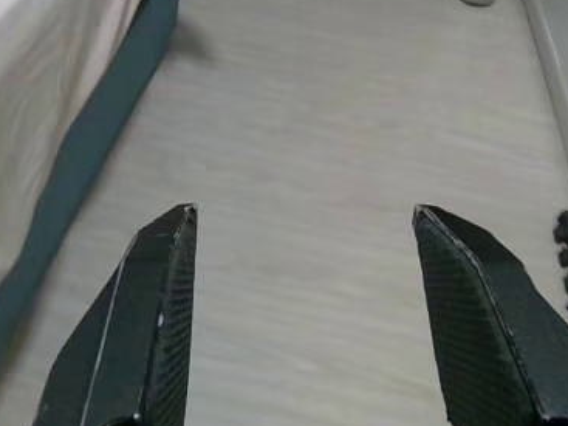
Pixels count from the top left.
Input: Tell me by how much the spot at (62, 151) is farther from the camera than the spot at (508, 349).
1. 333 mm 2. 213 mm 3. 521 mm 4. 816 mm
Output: 4
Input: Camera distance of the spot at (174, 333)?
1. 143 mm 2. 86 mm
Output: 2
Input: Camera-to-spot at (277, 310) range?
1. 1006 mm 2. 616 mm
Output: 1
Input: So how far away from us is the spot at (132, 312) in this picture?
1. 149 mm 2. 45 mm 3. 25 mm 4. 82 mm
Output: 4
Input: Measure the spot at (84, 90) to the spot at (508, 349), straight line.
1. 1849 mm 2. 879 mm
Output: 2
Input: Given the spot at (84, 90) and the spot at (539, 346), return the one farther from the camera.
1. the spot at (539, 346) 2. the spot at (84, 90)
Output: 2
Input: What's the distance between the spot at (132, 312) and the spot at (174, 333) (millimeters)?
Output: 7 mm
